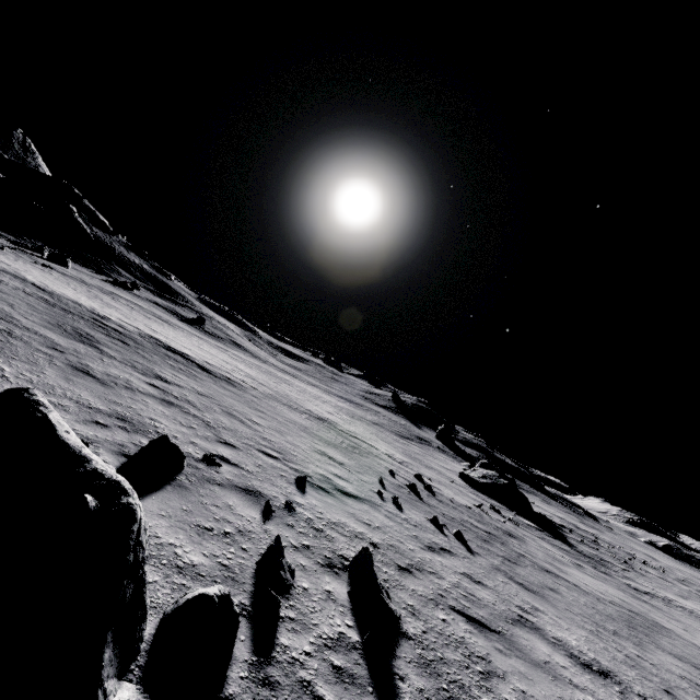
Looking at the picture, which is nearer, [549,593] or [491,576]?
[491,576]

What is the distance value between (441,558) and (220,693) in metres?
6.40

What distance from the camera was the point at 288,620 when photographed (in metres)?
3.62

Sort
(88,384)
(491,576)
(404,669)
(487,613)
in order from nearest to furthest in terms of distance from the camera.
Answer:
(404,669), (487,613), (88,384), (491,576)

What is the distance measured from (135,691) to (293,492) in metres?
5.01

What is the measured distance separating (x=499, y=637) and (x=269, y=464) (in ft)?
17.5

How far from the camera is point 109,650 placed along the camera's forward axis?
216 centimetres

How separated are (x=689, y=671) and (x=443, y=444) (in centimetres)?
5208

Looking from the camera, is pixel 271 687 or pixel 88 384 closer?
pixel 271 687

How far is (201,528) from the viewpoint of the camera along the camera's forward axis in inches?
174

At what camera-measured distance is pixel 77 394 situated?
6.52 meters

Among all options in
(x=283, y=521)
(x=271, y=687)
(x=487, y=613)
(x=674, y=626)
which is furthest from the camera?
(x=674, y=626)

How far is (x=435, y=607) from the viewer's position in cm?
548

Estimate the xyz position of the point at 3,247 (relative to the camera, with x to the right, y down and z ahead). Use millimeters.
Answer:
(-23444, -6926, 23703)

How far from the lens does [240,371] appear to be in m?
23.4

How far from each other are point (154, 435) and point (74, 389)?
184 centimetres

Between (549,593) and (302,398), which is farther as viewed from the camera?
(302,398)

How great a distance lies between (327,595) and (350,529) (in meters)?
2.47

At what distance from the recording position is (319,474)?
31.1ft

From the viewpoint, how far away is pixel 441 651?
14.6ft

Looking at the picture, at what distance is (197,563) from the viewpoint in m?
3.77

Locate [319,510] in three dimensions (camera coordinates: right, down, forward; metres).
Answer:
(-0.60, 3.20, 6.99)

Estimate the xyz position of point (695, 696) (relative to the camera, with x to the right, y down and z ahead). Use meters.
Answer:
(7.16, 7.18, 7.26)
